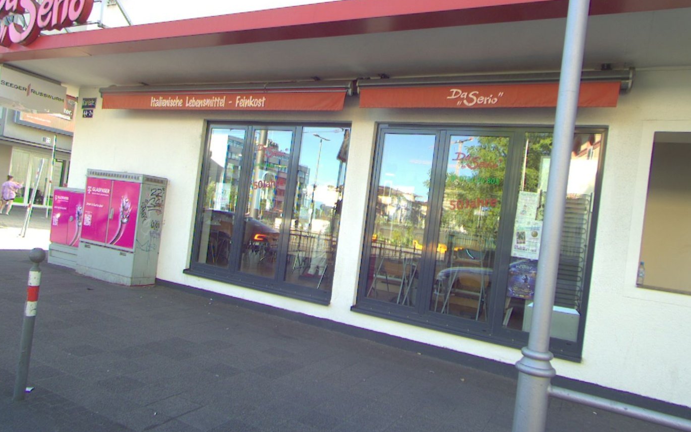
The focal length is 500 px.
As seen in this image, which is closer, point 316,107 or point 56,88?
point 316,107

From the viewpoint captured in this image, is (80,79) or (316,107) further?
(80,79)

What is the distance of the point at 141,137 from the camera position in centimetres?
852

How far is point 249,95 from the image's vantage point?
22.9 ft

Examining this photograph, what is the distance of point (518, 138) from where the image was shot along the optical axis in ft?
18.6

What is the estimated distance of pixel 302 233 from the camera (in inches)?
414

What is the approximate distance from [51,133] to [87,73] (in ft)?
68.9

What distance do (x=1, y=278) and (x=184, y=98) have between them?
3.71m

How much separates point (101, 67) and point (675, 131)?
7.72 metres

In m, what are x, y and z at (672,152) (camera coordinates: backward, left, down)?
(-6.72, -4.32, -0.80)

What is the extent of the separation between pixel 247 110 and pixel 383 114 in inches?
76.3

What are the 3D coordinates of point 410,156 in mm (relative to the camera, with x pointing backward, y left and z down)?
(-15668, -2008, -1787)

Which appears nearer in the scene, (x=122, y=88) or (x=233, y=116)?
(x=233, y=116)

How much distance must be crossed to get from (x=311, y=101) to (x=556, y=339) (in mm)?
3990

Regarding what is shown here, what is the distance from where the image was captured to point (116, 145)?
8.78m

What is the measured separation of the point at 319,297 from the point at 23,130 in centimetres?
2453

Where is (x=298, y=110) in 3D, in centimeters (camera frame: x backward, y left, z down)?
(-653, 63, -133)

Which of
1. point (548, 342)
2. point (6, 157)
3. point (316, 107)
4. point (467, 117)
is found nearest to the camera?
point (548, 342)

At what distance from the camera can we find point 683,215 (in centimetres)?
663

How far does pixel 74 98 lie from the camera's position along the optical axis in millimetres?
10679

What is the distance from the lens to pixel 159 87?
7.92 metres

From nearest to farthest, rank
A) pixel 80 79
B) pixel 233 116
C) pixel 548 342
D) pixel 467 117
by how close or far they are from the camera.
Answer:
pixel 548 342, pixel 467 117, pixel 233 116, pixel 80 79

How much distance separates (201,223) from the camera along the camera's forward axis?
309 inches
